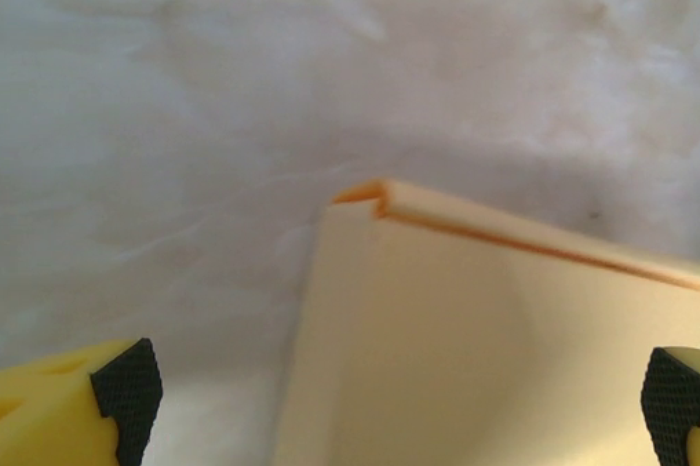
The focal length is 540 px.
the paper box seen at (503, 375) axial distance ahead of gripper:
0.8 centimetres
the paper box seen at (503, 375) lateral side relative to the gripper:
right
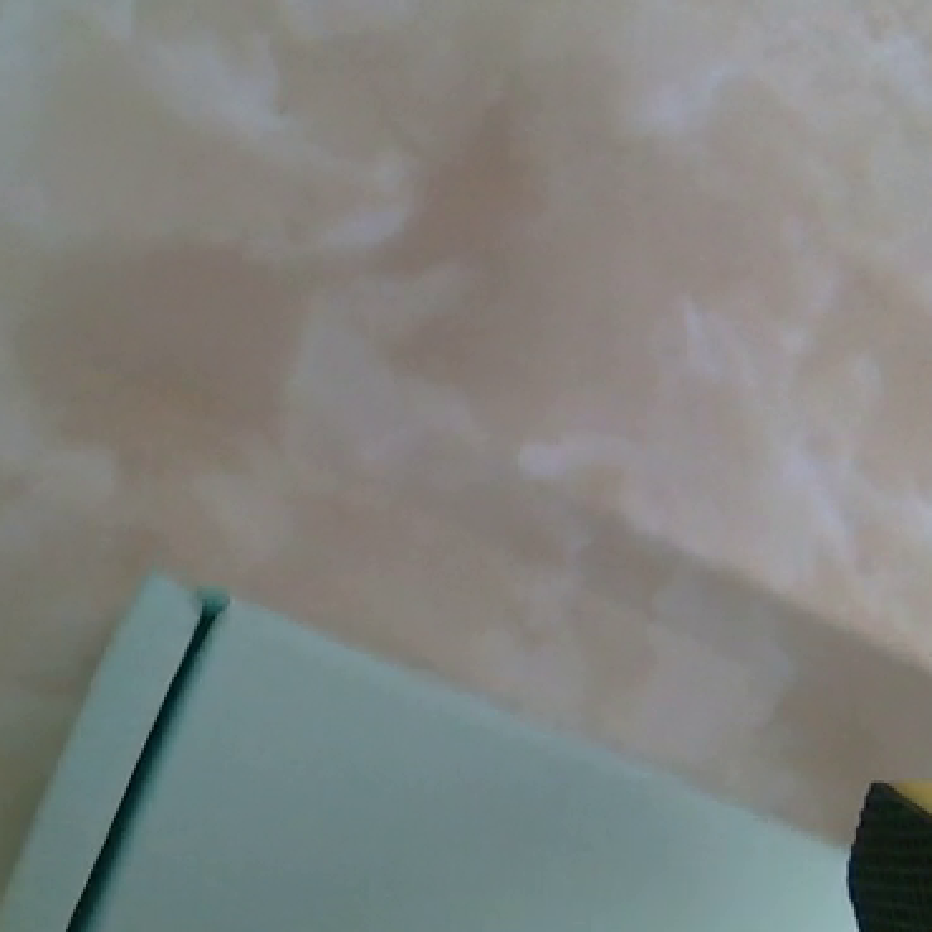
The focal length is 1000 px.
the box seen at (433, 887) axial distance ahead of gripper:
2.7 centimetres
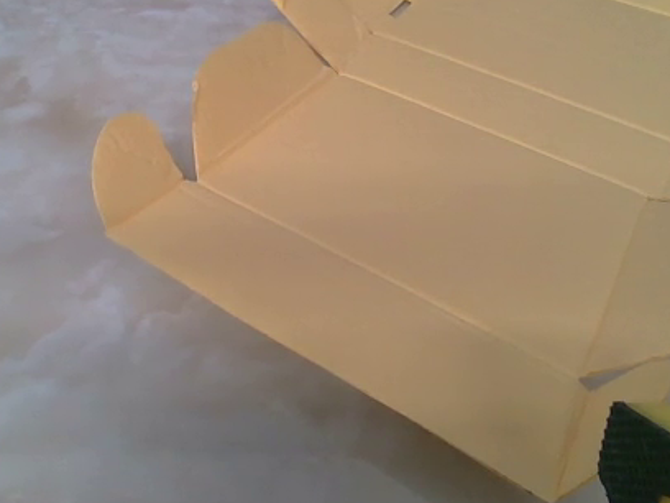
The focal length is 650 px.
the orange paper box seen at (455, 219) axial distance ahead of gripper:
14.0 centimetres
